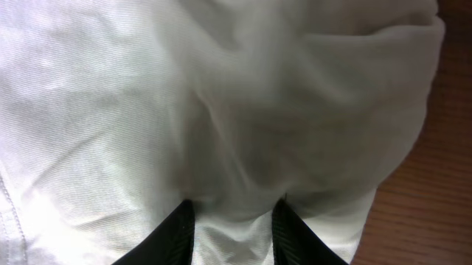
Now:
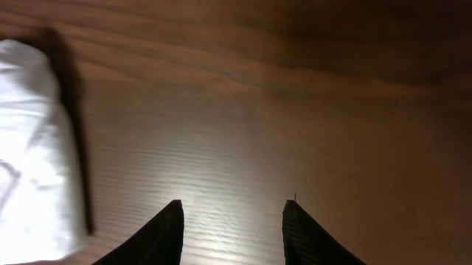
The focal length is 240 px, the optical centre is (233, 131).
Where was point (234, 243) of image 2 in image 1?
out of view
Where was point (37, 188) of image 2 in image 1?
out of view
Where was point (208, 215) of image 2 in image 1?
hidden
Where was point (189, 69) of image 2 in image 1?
out of view
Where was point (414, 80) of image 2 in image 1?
out of view
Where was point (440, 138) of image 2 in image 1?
out of view
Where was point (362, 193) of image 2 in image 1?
out of view
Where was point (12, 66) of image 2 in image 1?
out of view
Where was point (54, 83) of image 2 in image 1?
out of view
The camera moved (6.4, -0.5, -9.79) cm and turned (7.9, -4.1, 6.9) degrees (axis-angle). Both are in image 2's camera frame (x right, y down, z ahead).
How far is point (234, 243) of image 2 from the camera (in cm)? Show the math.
Same point in image 1: out of view, so can't triangulate
Estimated depth ≈ 22.0 cm
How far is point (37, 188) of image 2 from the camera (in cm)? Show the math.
Same point in image 1: out of view, so can't triangulate
Estimated depth ≈ 21.3 cm
